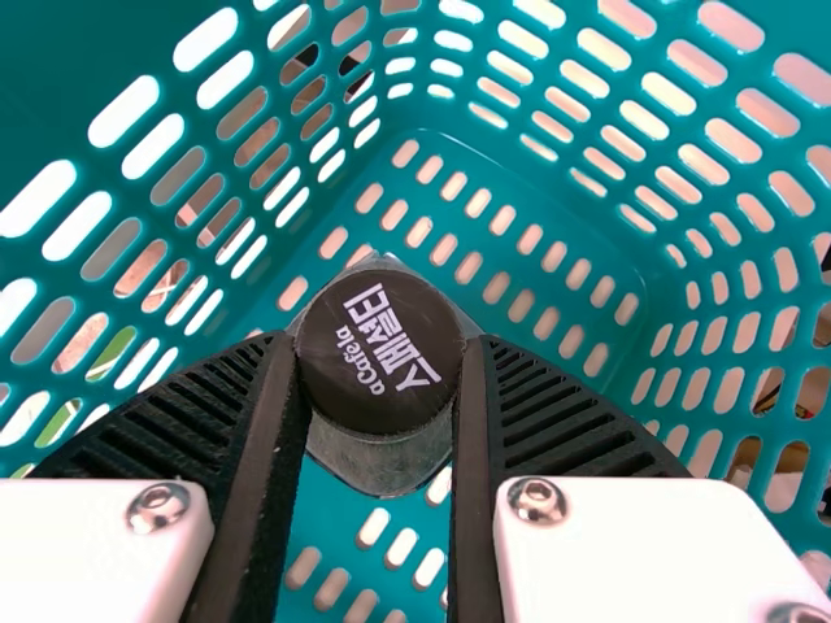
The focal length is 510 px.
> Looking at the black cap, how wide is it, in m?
0.038 m
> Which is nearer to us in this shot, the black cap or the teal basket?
the black cap
